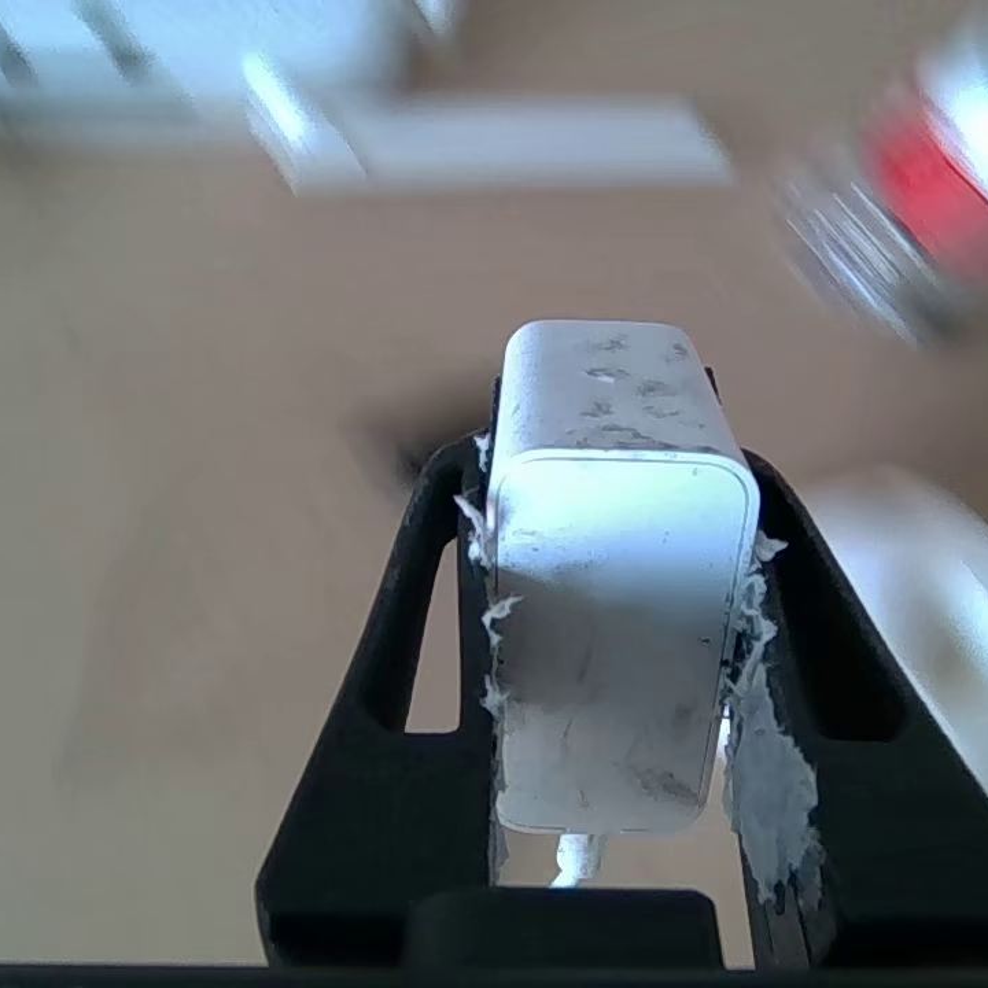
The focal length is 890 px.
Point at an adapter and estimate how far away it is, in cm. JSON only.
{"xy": [611, 577], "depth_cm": 10.2}
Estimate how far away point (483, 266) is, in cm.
33.2
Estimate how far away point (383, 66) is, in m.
0.319
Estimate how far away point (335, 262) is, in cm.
31.4
